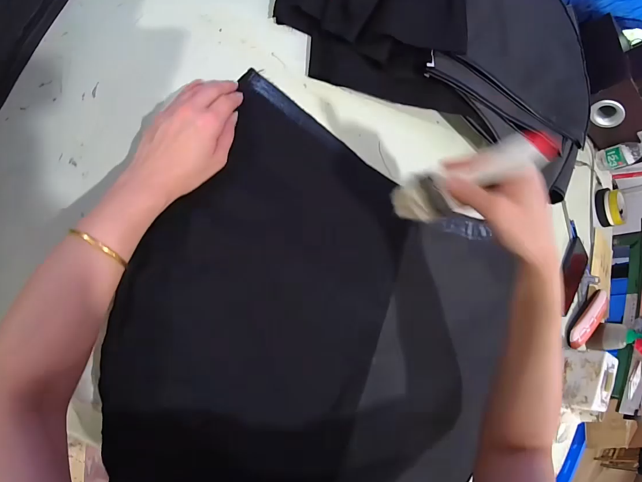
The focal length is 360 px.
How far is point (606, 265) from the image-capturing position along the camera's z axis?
2.196 feet

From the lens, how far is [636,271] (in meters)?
0.630

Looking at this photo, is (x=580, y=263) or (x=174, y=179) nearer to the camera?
(x=174, y=179)

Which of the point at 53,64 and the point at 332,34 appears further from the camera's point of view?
the point at 332,34

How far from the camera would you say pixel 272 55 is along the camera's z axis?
1.261 feet

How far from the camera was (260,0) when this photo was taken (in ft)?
1.244

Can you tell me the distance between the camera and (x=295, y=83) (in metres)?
0.395

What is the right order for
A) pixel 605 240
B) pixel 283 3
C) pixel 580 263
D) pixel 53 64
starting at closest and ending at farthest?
pixel 53 64 < pixel 283 3 < pixel 580 263 < pixel 605 240

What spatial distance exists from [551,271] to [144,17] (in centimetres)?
50.3

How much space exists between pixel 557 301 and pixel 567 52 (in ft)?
1.532

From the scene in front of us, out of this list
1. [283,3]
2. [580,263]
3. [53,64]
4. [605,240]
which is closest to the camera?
[53,64]

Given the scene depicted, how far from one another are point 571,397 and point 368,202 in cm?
55.3

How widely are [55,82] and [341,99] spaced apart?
0.347 m

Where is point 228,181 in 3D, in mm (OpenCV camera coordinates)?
(-92, -59, 341)

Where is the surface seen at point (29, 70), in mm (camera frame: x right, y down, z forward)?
(-325, -180, 258)

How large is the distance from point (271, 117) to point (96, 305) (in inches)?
10.42

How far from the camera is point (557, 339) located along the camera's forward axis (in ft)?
0.879

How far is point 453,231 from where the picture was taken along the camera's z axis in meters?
0.451

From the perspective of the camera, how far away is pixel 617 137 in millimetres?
666

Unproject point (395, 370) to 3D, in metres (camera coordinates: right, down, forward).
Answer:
(0.087, 0.152, 0.389)

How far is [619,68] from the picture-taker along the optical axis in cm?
51.7

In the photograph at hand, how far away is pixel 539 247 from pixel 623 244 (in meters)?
0.763

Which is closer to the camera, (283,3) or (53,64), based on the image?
(53,64)
